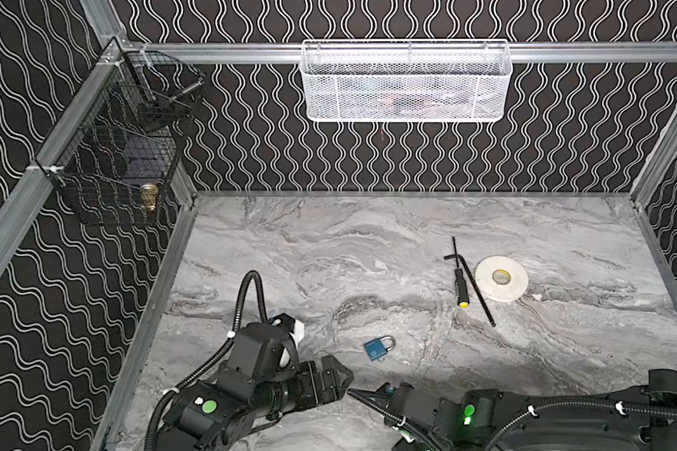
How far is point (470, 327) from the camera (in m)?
0.99
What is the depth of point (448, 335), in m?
0.98
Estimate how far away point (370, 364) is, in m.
0.94
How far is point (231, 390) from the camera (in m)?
0.59
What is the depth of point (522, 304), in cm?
102.6
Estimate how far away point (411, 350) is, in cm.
95.6
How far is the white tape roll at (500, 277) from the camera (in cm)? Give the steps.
Opposite edges: (482, 258), (519, 296)
Physical span ≈ 11.8 cm
Span in pixels = √((519 - 482)² + (296 - 258)²) = 53 px
Focal length ≈ 470 px
Distance from the camera = focal length × physical span / span in pixels = 470 × 11.8 / 53 = 104.6 cm
